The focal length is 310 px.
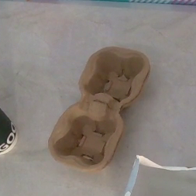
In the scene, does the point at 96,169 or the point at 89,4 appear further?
the point at 89,4

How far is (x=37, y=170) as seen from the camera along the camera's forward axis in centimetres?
49.0

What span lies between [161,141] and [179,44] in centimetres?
18.6

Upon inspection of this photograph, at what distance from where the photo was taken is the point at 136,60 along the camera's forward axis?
0.497 meters

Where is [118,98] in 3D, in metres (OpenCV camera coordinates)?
(0.035, 0.001, 0.511)

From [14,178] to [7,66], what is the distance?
24.6cm

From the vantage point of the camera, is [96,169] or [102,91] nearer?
[96,169]

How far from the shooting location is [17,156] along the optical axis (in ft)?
1.683

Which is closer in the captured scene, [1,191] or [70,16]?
[1,191]

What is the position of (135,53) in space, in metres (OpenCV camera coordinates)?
(0.060, -0.071, 0.500)

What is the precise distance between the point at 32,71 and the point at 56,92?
7.9 cm

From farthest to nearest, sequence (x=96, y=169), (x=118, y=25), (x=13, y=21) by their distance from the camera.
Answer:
(x=13, y=21), (x=118, y=25), (x=96, y=169)

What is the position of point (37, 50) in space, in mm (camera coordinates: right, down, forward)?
(-123, -96, 633)

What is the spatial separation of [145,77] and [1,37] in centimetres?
36.8

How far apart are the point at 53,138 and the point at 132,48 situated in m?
0.228

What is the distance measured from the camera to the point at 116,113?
1.478 ft

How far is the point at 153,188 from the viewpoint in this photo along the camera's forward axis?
0.224 metres

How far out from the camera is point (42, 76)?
0.592 meters

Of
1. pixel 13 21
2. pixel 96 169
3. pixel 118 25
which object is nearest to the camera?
pixel 96 169

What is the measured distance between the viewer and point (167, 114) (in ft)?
1.578

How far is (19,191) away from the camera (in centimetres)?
47.8

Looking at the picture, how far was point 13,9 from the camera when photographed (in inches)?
28.52

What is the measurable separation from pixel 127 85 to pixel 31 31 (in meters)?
0.270
